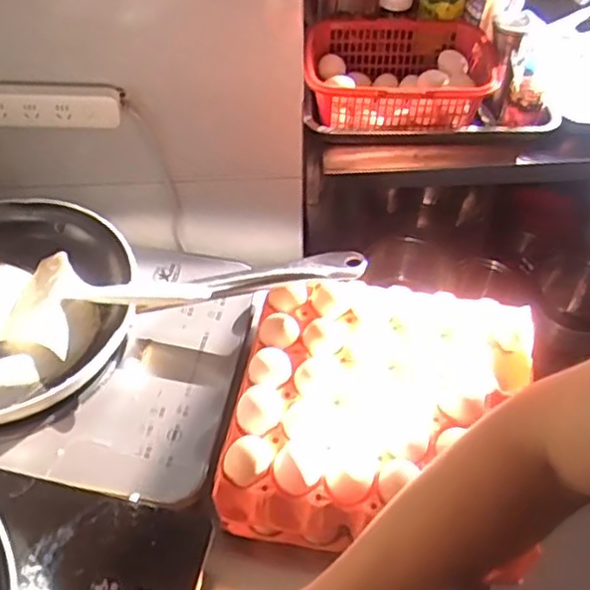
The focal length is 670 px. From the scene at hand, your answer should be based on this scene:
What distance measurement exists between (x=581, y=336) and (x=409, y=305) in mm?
898

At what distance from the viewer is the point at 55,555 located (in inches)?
23.05

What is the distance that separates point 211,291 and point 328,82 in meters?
0.457

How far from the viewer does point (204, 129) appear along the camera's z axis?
0.984 m

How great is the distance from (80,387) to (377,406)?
0.964ft

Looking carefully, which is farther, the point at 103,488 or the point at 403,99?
the point at 403,99

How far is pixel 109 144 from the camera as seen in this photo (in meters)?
0.958

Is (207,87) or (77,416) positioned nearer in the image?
(77,416)

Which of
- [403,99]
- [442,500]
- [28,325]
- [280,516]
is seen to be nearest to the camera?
[442,500]

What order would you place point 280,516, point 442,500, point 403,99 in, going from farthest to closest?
point 403,99
point 280,516
point 442,500

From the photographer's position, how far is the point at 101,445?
2.193 ft

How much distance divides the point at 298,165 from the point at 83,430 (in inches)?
21.34

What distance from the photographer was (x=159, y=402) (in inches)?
27.49

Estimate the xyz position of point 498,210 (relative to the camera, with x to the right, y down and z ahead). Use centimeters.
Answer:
(49.6, -20.7, 162.1)

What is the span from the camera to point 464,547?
0.436 metres

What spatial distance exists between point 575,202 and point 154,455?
1.243 metres

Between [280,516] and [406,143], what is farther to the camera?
[406,143]

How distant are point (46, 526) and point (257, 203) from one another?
2.057 ft

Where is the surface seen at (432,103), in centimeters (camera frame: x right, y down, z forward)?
(20.0, -27.8, 96.2)

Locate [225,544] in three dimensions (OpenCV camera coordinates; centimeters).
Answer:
(-7.0, 25.2, 70.1)

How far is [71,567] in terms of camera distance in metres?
0.582

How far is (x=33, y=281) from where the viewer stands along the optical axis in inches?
30.43

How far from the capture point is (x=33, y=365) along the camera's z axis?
2.342ft
